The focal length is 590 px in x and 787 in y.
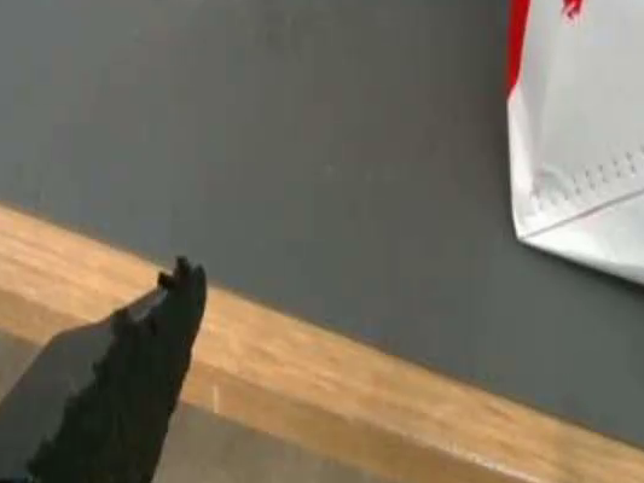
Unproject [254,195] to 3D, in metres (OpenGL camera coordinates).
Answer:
(-0.027, 0.014, -0.249)

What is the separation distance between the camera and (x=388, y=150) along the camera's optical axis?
0.263 m

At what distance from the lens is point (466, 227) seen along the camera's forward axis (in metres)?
0.234

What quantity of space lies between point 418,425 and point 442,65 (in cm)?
16.1

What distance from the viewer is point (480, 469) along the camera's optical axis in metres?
0.180

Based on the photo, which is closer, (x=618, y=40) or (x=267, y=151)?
(x=618, y=40)

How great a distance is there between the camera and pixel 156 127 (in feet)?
0.906

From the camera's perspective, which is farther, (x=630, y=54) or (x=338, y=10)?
(x=338, y=10)

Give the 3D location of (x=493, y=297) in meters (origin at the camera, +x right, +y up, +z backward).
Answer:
(0.064, -0.016, -0.214)

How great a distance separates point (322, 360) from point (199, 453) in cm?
86.6

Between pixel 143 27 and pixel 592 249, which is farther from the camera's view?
pixel 143 27

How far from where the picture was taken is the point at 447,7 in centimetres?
33.0

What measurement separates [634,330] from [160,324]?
0.170 meters

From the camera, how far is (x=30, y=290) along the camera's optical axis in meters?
0.226

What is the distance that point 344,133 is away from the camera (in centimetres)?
27.0

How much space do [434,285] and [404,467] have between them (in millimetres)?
53

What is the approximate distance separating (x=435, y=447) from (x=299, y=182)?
4.21 inches

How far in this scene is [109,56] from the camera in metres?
0.309

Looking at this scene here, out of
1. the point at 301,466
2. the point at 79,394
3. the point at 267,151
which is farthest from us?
the point at 301,466

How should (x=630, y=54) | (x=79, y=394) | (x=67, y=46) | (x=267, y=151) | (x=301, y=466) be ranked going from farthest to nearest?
1. (x=301, y=466)
2. (x=67, y=46)
3. (x=267, y=151)
4. (x=630, y=54)
5. (x=79, y=394)

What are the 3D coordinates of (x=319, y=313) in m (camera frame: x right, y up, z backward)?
(0.000, -0.020, -0.213)

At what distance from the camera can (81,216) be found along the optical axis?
246 mm
